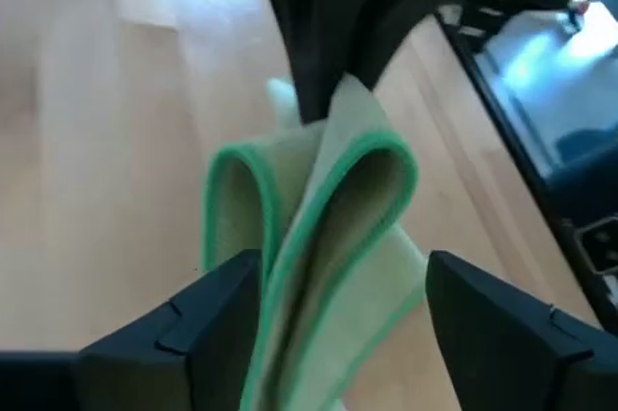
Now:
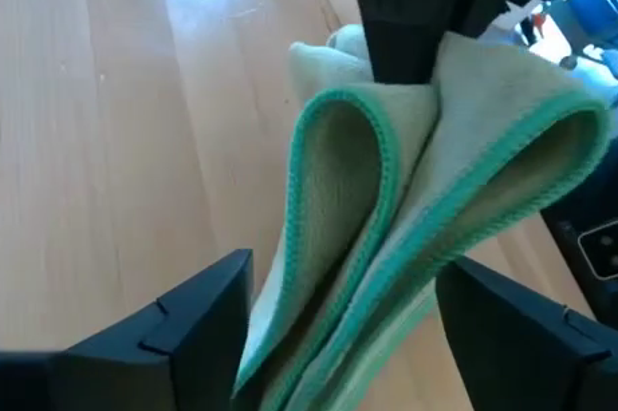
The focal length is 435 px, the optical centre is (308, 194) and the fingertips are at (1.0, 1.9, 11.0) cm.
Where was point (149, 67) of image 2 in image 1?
[168, 98]
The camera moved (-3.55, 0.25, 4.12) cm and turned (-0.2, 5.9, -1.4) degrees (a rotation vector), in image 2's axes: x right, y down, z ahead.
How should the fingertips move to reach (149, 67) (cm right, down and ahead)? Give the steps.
Same point in image 1: (168, 98)
Lens distortion: small
Corrected for the turn = (168, 98) rotated by (0.2, -5.9, 1.4) degrees = (119, 88)
Parallax in x = 119 - 149 = -30 px
Pixels from centre = 119 - 308 = -189 px
Depth = (focal length · move right - pixels from centre · move ahead) / parallax = (435 · (-3.55) - (-189) · 4.12) / (-30) = (-1544.25 - (-778.68)) / (-30) = -765.57 / (-30) = 25.5 cm
Right of the camera = (x - centre x) · depth / focal length = (149 - 308) · 25.5 / 435 = -9.3 cm
Down from the camera = (y - centre y) · depth / focal length = (67 - 194) · 25.5 / 435 = -7.4 cm
From the fingertips = (right, down, depth) - fingertips = (-9.3, -7.4, 25.5) - (1.0, 1.9, 11.0) = (-10.3, -9.3, 14.5) cm
Between the fingers? no
